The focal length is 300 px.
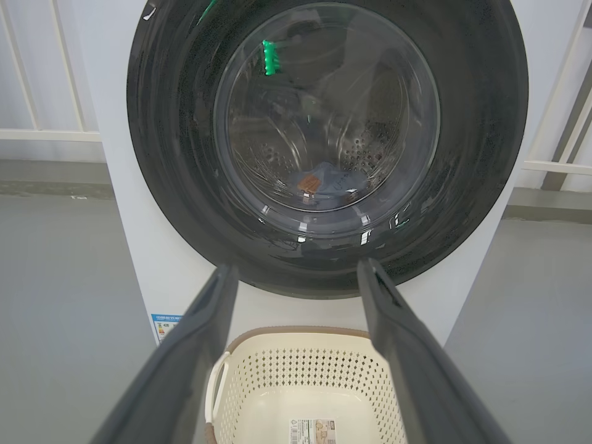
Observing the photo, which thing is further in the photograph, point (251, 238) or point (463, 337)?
point (463, 337)

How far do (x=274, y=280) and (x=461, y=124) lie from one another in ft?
1.075

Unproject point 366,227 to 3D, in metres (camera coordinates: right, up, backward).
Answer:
(0.108, -0.009, -0.459)

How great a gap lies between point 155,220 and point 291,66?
0.293 metres

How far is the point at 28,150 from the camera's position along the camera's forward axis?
3.758ft

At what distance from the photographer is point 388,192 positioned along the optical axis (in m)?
0.445

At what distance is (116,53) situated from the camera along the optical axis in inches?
13.54

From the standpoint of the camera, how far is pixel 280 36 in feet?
1.145

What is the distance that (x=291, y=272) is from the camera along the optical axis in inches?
17.82

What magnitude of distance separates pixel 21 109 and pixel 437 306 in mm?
1429

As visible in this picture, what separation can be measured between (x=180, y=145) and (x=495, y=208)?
1.490ft

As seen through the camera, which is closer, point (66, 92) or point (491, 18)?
point (491, 18)

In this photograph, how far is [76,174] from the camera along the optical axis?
1.122m

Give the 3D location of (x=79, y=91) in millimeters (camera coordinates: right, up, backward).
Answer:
(-718, 432, -986)

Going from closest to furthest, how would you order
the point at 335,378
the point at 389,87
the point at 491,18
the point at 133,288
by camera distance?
the point at 491,18 < the point at 389,87 < the point at 335,378 < the point at 133,288

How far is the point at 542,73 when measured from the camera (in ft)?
1.158

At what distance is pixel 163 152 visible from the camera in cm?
36.6

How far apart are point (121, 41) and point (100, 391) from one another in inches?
22.71

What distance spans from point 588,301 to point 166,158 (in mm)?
1116

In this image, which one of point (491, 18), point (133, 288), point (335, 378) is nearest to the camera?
point (491, 18)

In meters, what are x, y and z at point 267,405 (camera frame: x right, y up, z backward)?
(-0.050, -0.328, -0.544)

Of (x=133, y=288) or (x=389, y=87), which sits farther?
(x=133, y=288)

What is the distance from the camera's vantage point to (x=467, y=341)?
0.667 metres
